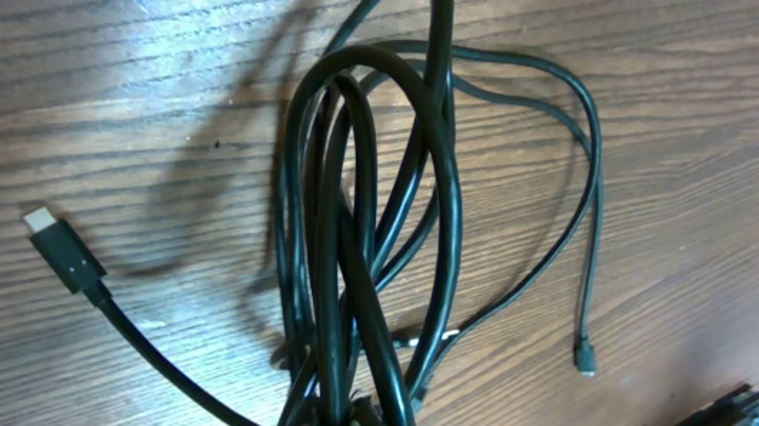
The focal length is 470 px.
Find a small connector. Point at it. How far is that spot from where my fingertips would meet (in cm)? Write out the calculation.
Where the fingertips would meet: at (339, 422), depth ~ 9.5 cm
Small connector: at (59, 243), depth ~ 15.4 cm
Ahead = object depth - fingertip depth = 15.4 - 9.5 = 5.9 cm
Right of the fingertips ~ -9.4 cm
Down from the fingertips ~ -3.9 cm
Distance = sqrt(ahead**2 + right**2 + down**2) = sqrt(5.9**2 + (-9.4)**2 + (-3.9)**2) = 11.8 cm
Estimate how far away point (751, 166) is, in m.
0.339
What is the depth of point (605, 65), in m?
0.235
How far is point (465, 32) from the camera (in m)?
0.192
